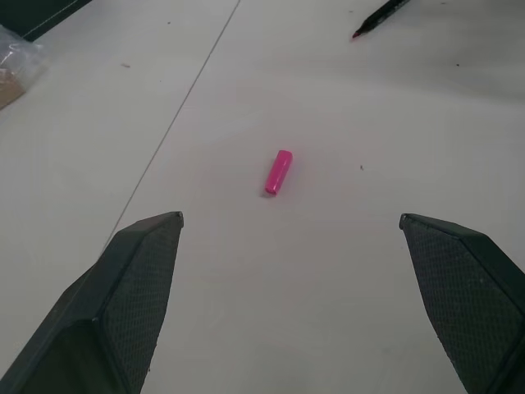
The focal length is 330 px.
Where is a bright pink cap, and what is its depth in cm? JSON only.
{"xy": [283, 160], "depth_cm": 22.0}
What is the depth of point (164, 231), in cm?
8.7
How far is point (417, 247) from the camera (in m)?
0.093
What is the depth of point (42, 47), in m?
0.389
